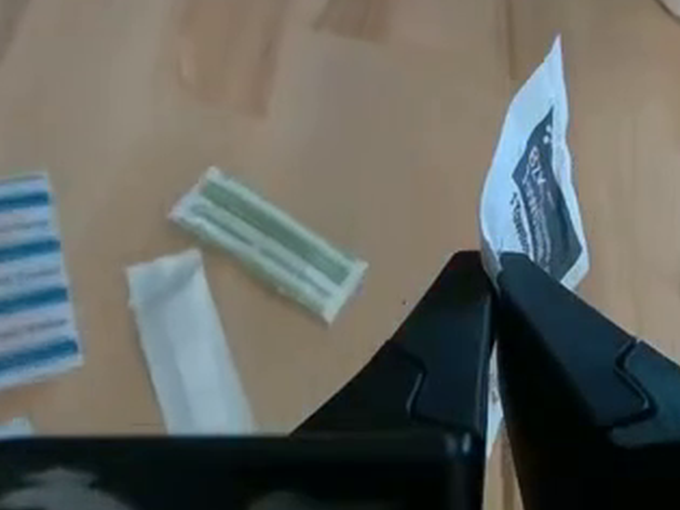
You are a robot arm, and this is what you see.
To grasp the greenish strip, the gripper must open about 2.1cm.
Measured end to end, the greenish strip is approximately 6.1cm.
